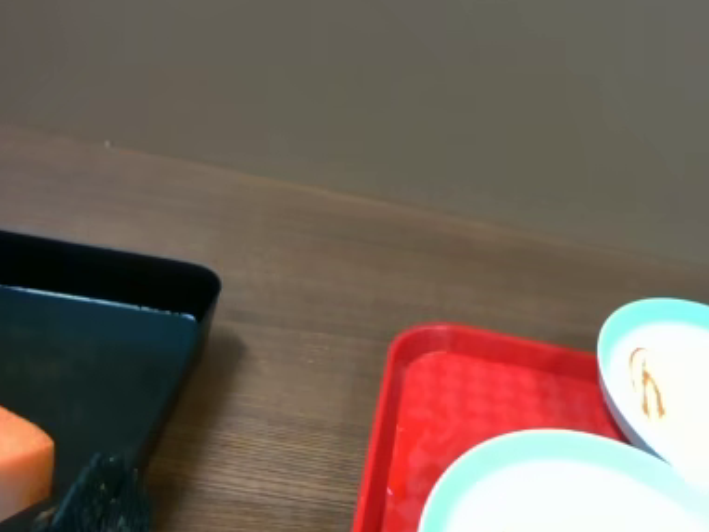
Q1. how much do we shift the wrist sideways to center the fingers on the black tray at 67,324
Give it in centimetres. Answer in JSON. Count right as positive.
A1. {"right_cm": -21.8}

